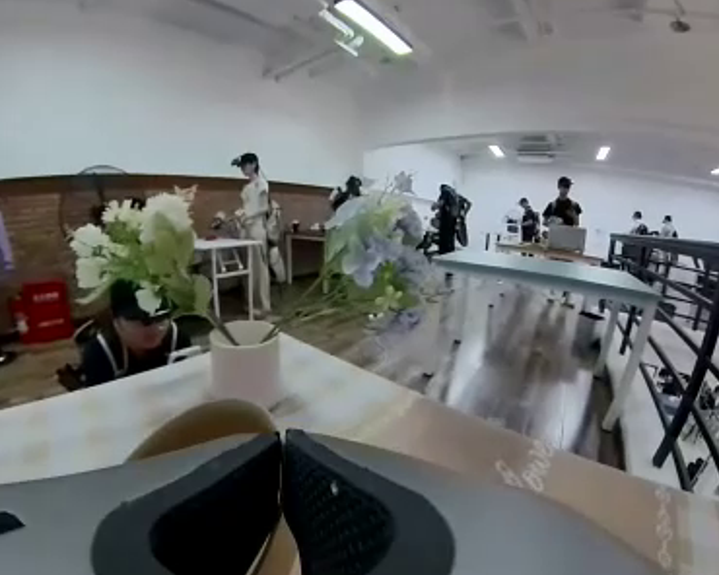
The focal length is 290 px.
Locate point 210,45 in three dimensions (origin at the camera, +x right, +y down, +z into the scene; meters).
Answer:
(-1.411, -2.617, 2.320)

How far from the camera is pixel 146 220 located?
0.942ft

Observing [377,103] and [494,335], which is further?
[377,103]

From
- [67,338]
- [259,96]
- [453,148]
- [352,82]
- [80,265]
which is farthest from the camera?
[453,148]

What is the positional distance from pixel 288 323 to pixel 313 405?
2.31 m

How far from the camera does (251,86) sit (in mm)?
2836

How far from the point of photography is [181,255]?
29.5cm

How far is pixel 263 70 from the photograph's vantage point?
9.547ft

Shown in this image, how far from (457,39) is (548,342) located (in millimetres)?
3538

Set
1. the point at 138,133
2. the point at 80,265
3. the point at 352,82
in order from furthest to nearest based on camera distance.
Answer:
1. the point at 352,82
2. the point at 138,133
3. the point at 80,265

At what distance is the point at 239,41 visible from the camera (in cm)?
256.9

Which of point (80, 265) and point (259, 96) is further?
point (259, 96)

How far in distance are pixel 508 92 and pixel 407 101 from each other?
1.39m

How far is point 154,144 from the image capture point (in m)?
2.13

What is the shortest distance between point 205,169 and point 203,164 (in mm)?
64

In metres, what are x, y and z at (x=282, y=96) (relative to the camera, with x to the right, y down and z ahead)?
(-0.846, -2.406, 3.205)

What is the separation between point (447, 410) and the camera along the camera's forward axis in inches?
13.92

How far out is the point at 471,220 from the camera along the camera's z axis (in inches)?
201.33

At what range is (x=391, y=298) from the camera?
241 millimetres

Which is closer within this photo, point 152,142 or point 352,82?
point 152,142

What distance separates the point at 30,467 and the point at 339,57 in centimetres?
442.3

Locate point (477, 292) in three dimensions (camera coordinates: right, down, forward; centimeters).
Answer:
(163.7, 6.4, 414.0)

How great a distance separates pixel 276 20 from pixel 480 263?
262.1cm
